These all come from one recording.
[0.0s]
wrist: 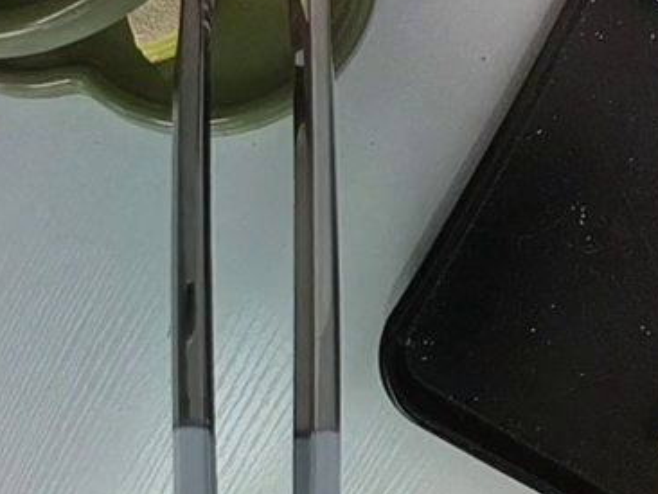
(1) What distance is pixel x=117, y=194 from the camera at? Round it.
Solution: roughly 29 cm
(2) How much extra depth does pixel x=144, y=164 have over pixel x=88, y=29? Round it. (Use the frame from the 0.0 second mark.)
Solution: roughly 13 cm
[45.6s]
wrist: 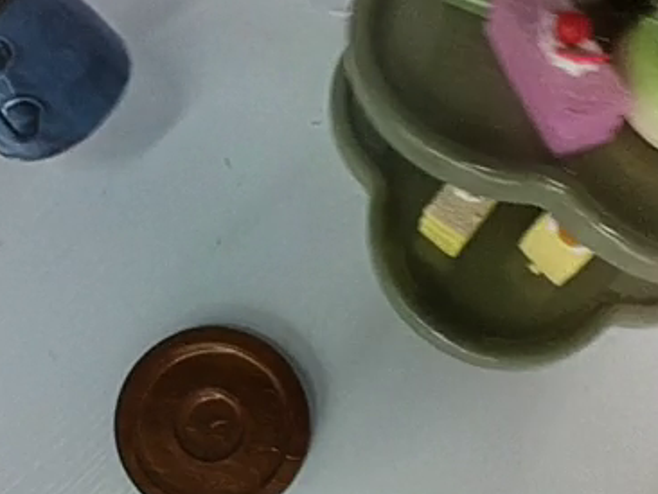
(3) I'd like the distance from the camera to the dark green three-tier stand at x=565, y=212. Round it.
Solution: roughly 22 cm
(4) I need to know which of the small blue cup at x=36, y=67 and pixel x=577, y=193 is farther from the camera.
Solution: the small blue cup at x=36, y=67
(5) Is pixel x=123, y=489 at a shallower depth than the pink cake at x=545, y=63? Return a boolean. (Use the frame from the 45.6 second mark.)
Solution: false
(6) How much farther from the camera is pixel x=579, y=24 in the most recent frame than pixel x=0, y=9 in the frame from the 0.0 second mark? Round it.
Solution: 5 cm
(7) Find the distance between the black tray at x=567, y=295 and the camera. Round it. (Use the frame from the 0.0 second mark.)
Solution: roughly 30 cm
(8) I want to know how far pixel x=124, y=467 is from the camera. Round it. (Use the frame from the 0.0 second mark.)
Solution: roughly 30 cm
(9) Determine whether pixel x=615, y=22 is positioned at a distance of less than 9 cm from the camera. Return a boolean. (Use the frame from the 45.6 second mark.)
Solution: false
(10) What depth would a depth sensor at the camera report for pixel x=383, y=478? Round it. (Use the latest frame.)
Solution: roughly 32 cm
